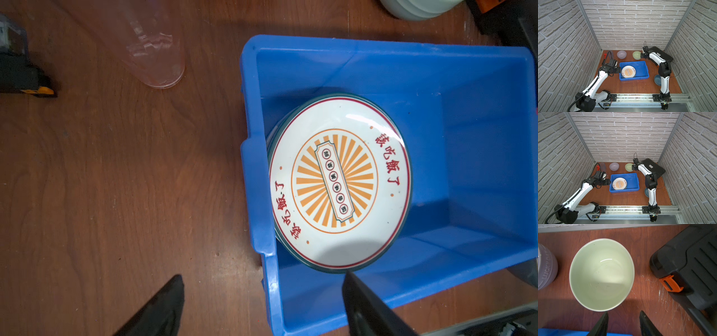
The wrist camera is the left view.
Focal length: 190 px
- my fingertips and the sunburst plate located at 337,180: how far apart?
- 17.6 cm.
